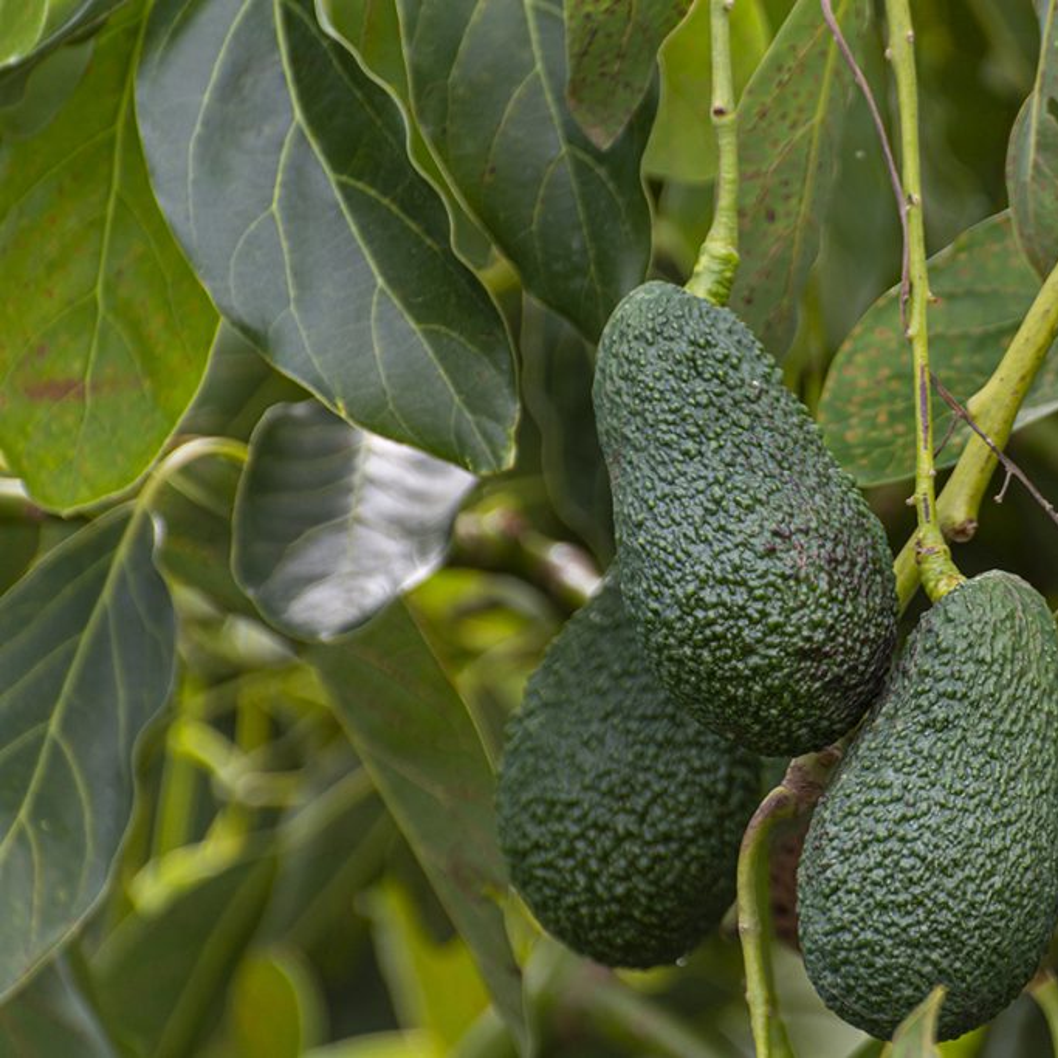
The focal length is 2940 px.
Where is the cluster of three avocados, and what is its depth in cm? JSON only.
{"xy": [783, 682], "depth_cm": 62.3}
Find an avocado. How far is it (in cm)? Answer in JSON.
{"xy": [736, 530], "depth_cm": 62.6}
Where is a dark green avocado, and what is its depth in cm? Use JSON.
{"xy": [947, 820], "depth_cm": 60.3}
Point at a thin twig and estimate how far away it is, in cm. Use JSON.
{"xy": [1009, 467], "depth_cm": 65.2}
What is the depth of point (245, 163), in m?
0.725
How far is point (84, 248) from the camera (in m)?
0.759
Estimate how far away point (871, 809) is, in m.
0.609
